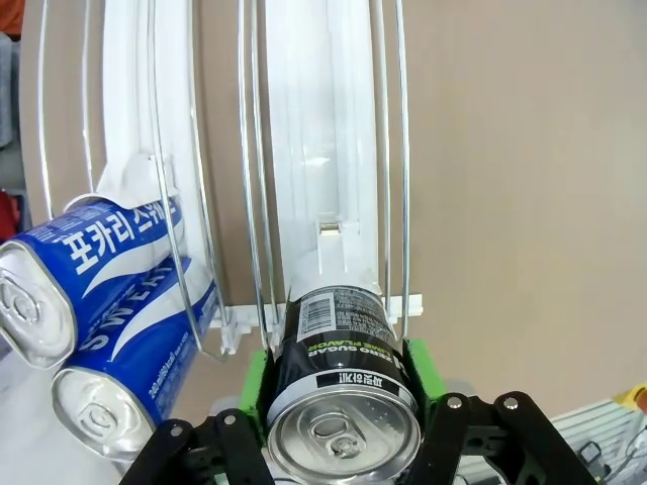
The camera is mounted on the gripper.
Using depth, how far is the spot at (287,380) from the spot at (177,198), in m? 0.159 meters
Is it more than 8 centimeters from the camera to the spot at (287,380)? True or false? true
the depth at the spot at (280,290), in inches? 9.9 inches
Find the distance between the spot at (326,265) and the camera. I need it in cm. 17.9 centimeters
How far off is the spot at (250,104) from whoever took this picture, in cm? 21.5 centimeters
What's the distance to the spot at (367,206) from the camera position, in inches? 9.1 inches
